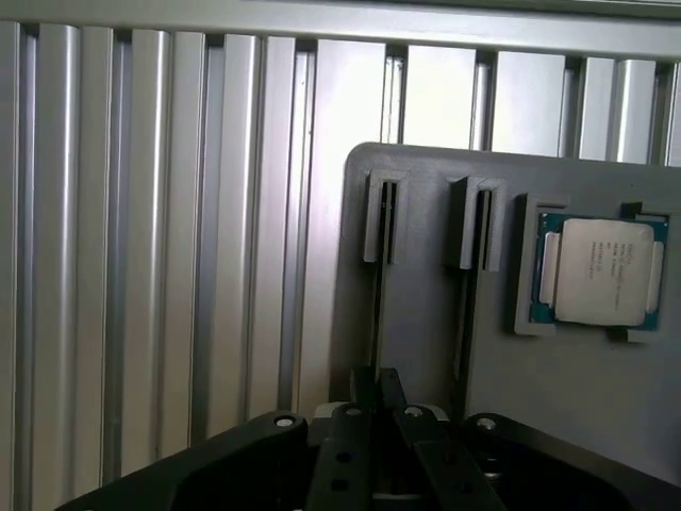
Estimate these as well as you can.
Which is closer to where the photo was taken from, the ram located at (375, 310) or the spot at (129, 484)? Answer in a sentence.
Pretty sure it's the spot at (129, 484).
Need depth of the holder located at (553, 405) from the camera. [cm] Tell me briefly.
Approximately 18.1 centimeters.
Find the distance between the spot at (287, 347) and the camera. [cm] Tell me briefly.
Around 18.9 centimeters.
Which is further off, the spot at (351, 427) or the spot at (66, 207)? Tell me briefly.
The spot at (66, 207).
is the spot at (570, 20) further away than 9 centimeters from cam
yes
Estimate how far from the lens the spot at (54, 317) is. [cm] Answer in a sentence.
The spot at (54, 317) sits about 18.5 centimeters away.
